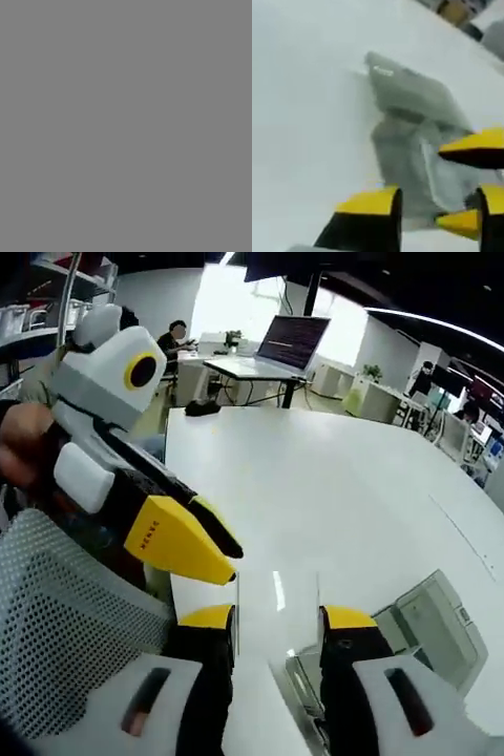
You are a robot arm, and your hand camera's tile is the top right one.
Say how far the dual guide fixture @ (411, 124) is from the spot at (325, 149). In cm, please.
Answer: 11.4 centimeters
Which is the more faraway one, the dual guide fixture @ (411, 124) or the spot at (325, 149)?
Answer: the dual guide fixture @ (411, 124)
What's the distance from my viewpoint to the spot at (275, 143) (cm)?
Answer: 22.8 centimeters
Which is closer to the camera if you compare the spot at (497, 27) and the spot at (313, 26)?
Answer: the spot at (313, 26)
